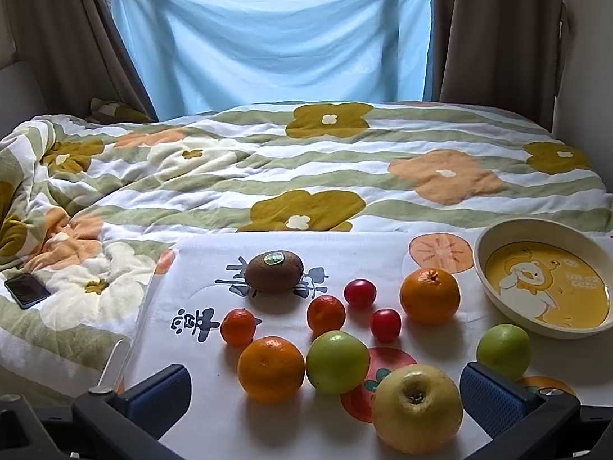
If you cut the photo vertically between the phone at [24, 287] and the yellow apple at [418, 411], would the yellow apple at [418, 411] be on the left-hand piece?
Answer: No.
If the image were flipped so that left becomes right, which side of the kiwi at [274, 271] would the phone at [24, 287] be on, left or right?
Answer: Right.
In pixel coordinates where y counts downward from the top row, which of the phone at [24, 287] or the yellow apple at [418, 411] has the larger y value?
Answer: The yellow apple.
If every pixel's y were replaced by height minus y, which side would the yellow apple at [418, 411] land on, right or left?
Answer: Right.
